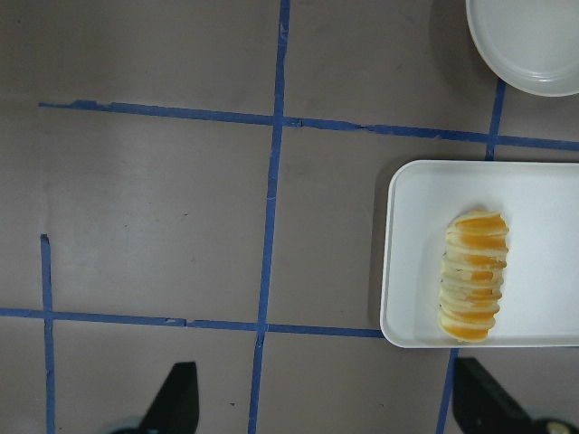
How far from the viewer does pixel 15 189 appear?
1.478 ft

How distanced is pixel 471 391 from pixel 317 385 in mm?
417

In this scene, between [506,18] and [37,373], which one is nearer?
[506,18]

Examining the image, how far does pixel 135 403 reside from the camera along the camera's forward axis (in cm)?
51.0

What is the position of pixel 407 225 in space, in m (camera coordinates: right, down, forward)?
(0.129, 0.013, 0.479)

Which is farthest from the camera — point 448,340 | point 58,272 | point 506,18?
point 448,340

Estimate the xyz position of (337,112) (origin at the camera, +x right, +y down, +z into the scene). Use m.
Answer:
(0.046, -0.110, 0.451)

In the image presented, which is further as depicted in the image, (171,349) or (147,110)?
(171,349)

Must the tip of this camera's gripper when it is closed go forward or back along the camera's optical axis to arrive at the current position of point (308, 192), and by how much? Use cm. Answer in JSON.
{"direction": "forward", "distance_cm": 30.8}

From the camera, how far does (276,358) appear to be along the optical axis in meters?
0.506

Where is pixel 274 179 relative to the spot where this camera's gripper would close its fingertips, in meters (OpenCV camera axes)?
(-0.033, -0.098, 0.303)

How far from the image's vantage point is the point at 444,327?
1.571ft

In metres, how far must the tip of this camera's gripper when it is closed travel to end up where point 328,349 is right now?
0.364

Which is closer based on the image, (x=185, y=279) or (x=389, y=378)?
(x=185, y=279)

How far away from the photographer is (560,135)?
1.534ft

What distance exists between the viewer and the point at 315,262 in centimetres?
48.4

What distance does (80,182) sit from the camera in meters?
0.452

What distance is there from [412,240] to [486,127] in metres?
0.149

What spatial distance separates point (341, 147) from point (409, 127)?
0.254ft

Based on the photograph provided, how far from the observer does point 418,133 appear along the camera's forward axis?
460mm

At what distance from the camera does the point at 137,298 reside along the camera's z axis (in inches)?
19.03

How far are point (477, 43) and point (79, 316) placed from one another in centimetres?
53.0

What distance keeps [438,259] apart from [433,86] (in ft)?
0.646

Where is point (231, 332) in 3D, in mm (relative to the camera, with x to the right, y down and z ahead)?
(-76, 141, 497)

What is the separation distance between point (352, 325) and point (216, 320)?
0.162 meters

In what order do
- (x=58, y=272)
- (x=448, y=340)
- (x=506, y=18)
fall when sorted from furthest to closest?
1. (x=448, y=340)
2. (x=58, y=272)
3. (x=506, y=18)

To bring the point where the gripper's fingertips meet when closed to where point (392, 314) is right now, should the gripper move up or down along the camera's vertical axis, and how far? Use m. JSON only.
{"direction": "down", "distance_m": 0.060}
